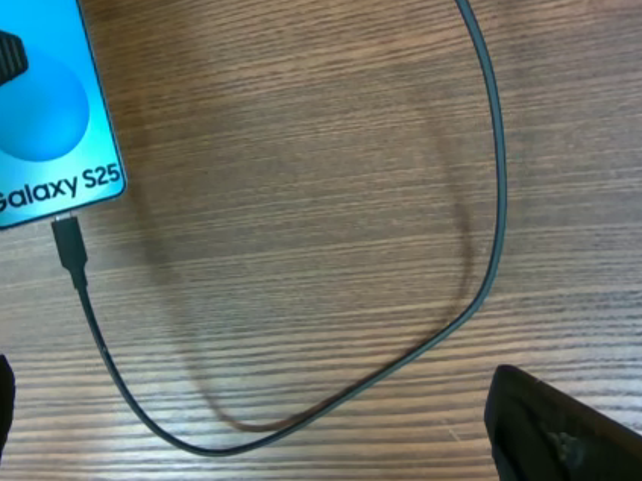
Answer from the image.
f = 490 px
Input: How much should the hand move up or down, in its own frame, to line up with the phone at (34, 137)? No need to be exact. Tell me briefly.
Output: Estimate: 1 centimeter up.
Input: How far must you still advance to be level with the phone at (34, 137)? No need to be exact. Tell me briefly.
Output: Close to 13 centimeters.
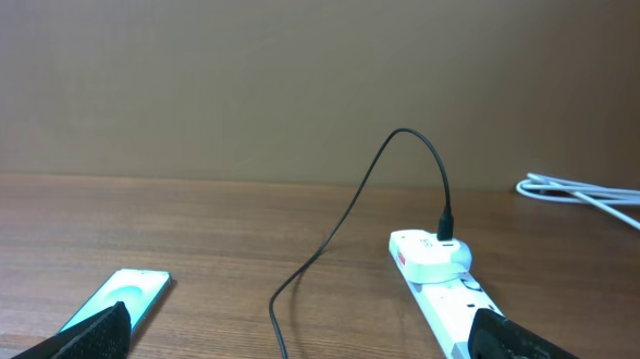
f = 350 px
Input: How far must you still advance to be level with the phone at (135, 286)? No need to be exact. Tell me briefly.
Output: Close to 22 centimeters.
